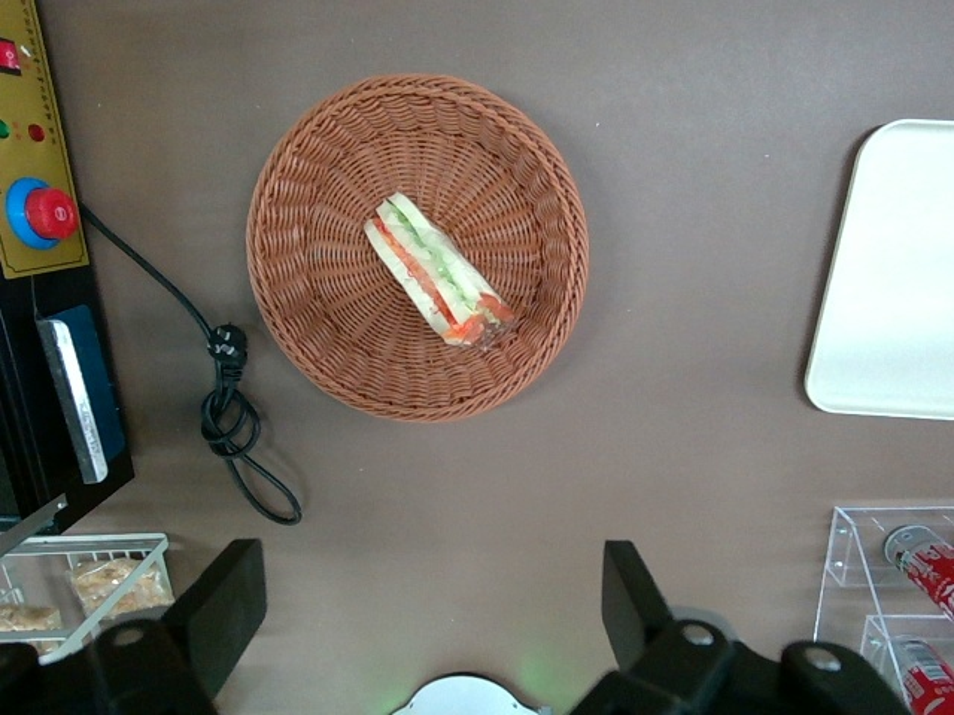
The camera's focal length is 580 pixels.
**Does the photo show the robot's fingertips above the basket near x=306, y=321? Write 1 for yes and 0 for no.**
0.

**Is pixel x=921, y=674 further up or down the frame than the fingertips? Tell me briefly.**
In the frame, pixel x=921, y=674 appears further down.

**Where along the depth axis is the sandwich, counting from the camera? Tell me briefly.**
I'd say 45.3 cm.

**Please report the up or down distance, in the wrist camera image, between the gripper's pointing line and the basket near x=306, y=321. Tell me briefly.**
It's 3.1 cm up.

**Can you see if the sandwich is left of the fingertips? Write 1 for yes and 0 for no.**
1

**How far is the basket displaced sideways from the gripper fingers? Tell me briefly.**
It comes to 14.8 cm left.

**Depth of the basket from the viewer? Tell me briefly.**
Roughly 53.7 cm.

